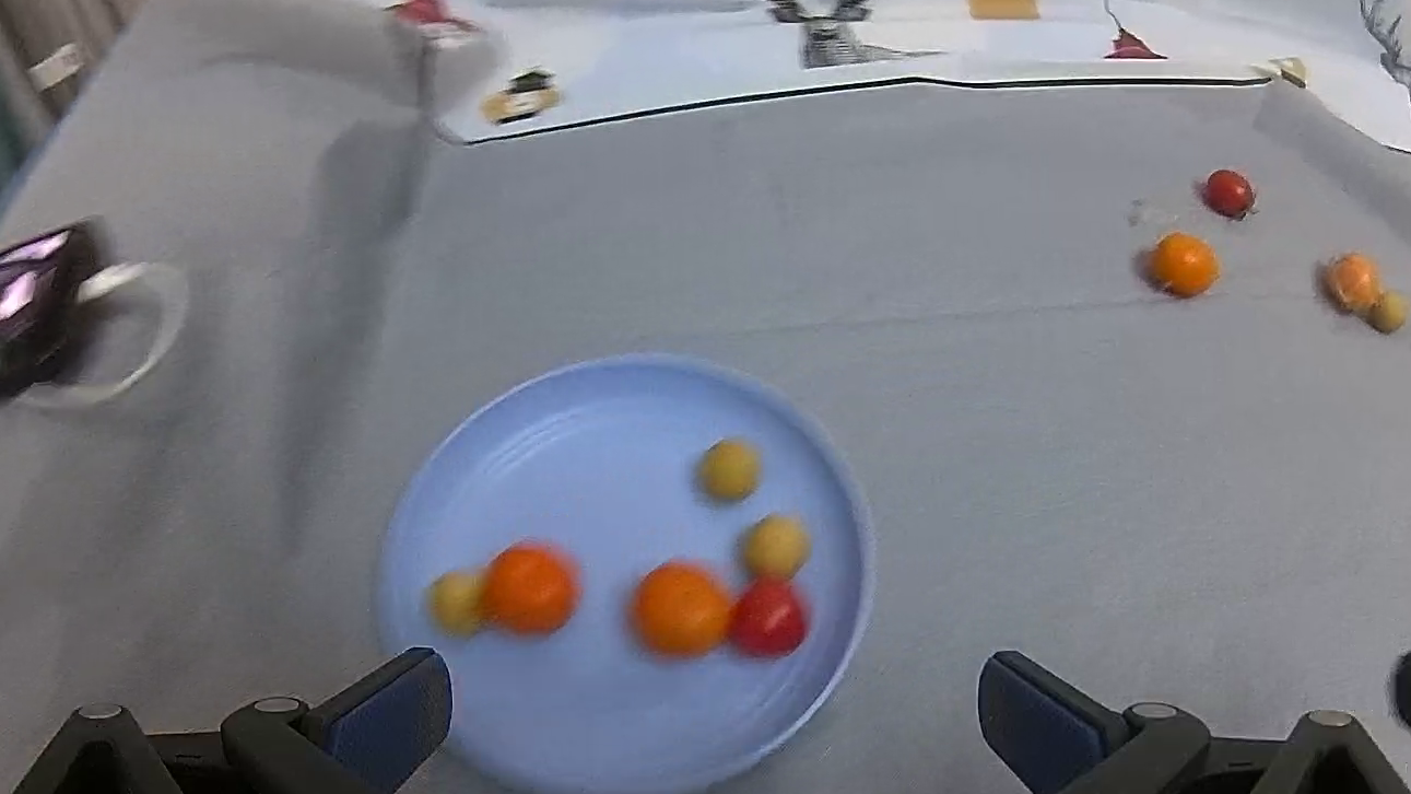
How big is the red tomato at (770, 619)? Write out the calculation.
Actual size ≈ 3.0 cm
Edges: (764, 657), (777, 579)
Size in pixels = √((777 − 764)² + (657 − 579)²) = 79 px
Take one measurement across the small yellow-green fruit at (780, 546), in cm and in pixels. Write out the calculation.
Actual size ≈ 2.8 cm
Edges: (741, 546), (810, 546)
Size in pixels = 810 − 741 = 69 px
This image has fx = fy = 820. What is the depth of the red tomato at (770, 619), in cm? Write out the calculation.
Distance from the camera = focal length × actual size ÷ size in pixels = 820 × 3.0 ÷ 79 = 31.1 cm
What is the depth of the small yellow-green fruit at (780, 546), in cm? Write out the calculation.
Distance from the camera = focal length × actual size ÷ size in pixels = 820 × 2.8 ÷ 69 = 33.3 cm
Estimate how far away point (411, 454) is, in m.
0.369
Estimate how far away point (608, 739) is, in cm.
29.7
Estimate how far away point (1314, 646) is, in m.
0.301
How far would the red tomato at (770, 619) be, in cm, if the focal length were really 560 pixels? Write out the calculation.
Distance from the camera = focal length × actual size ÷ size in pixels = 560 × 3.0 ÷ 79 = 21.3 cm
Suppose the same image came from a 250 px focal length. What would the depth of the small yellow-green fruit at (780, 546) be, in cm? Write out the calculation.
Distance from the camera = focal length × actual size ÷ size in pixels = 250 × 2.8 ÷ 69 = 10.1 cm
